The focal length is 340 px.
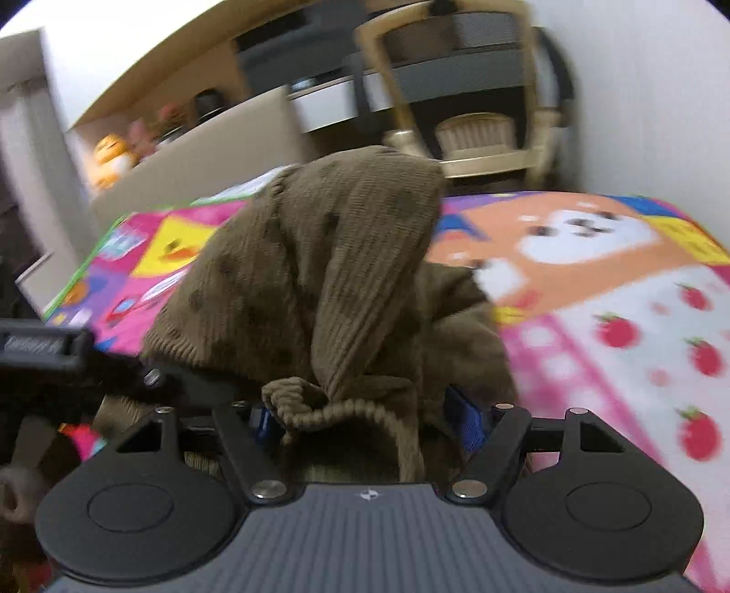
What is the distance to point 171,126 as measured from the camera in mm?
1347

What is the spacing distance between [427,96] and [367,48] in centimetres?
21.0

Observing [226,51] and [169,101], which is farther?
[169,101]

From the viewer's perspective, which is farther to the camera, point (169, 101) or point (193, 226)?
point (169, 101)

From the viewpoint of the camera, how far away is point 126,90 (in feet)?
4.180

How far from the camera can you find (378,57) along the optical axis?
705 mm

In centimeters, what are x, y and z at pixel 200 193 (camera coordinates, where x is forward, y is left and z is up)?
(132.1, 76.5, 52.5)

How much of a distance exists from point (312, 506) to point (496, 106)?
0.972 m

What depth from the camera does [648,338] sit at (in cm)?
14.0

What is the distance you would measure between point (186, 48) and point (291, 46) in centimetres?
59.8

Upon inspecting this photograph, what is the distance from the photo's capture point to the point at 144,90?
1.440m

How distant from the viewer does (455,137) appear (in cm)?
82.2

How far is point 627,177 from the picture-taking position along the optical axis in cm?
53.3

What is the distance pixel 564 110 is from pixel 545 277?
0.810 meters

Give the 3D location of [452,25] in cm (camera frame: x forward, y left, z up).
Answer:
(58.4, -19.6, 68.4)

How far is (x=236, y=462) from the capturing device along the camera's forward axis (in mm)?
65

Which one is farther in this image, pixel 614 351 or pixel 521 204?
pixel 521 204
